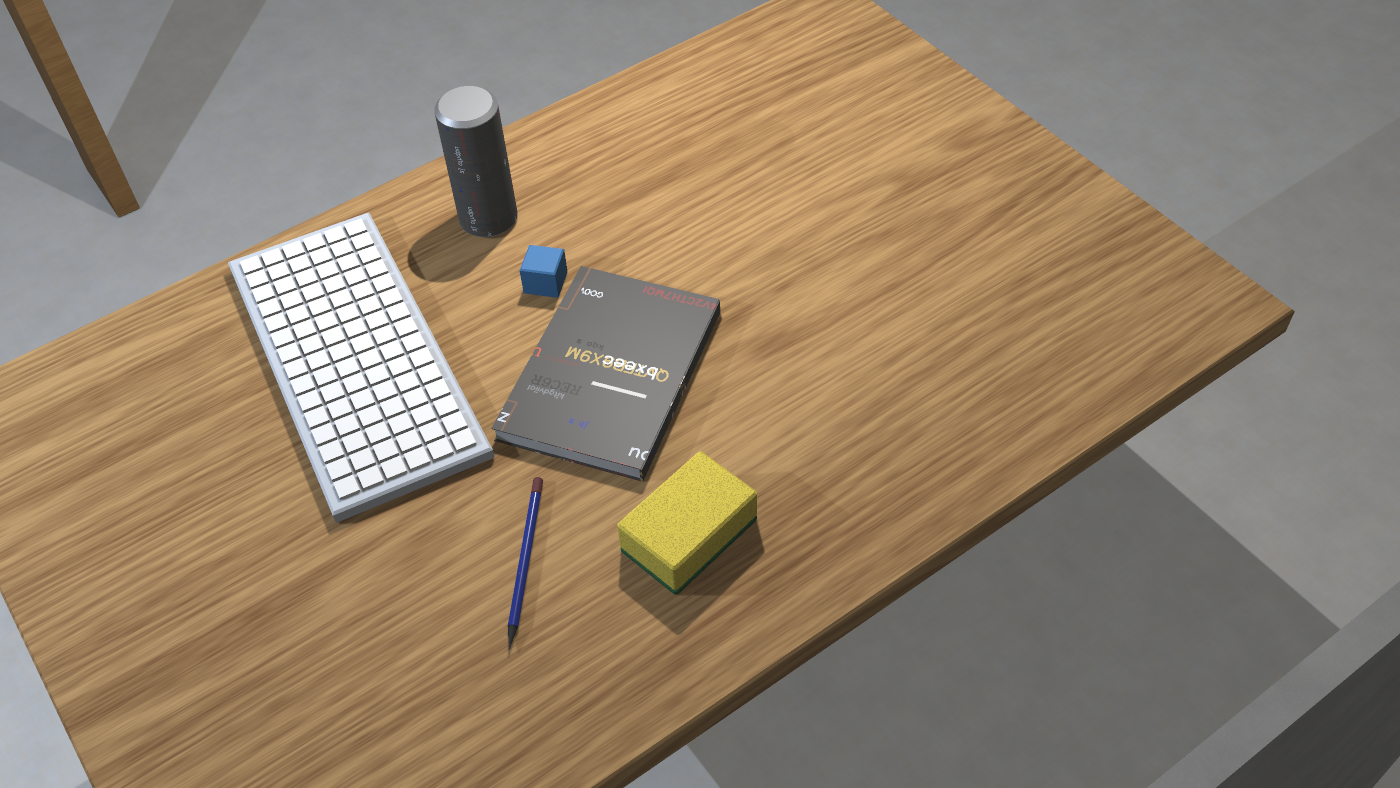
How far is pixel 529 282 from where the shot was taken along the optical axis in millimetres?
1196

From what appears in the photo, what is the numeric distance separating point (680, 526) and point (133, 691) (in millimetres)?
401

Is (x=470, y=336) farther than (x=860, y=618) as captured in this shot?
Yes

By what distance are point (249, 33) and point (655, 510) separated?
75.43 inches

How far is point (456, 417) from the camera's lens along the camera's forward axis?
1106 millimetres

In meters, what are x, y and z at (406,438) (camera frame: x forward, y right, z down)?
(1.095, -0.229, 0.035)

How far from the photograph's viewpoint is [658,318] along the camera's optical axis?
1.166 metres

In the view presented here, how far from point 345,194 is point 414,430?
131.6cm

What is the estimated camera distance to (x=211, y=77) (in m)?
2.514

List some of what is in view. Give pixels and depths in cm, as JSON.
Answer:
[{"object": "keyboard", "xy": [358, 366], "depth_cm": 114.6}, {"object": "block", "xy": [543, 271], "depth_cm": 118.3}]

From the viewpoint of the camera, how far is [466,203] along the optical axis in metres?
1.220

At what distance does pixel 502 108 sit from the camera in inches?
95.97

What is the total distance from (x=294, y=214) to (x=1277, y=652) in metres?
1.606

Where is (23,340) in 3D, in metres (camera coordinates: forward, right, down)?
(2.132, -1.029, -0.081)

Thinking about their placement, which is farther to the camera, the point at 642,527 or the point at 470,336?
the point at 470,336

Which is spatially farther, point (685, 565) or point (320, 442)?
point (320, 442)

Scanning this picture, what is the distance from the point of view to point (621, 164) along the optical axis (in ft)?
4.296

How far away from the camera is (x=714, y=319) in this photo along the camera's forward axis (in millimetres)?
1176
